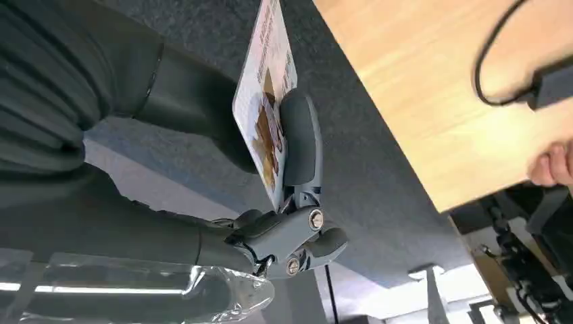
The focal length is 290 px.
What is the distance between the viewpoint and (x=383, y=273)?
10.140 feet

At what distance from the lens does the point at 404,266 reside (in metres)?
3.02

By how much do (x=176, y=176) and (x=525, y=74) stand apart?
4.690 feet

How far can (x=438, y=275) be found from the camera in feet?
10.88

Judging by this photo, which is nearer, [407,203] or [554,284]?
[554,284]

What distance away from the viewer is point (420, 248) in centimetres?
267.7

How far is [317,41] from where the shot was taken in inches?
40.07

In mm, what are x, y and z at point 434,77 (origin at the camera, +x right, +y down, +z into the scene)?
(147, -86, 290)

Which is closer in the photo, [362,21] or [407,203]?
[362,21]

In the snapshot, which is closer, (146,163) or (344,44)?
(344,44)

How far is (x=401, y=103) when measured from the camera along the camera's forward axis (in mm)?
310

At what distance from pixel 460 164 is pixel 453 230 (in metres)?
2.41

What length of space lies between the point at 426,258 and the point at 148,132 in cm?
282.1

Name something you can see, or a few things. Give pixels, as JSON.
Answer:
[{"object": "white printed card", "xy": [267, 101]}]

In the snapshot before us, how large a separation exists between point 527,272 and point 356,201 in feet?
3.00

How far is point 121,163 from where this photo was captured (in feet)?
4.41

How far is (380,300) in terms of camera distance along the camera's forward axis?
393.9 centimetres

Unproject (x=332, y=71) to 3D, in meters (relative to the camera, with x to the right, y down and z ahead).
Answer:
(0.173, -0.356, 1.116)
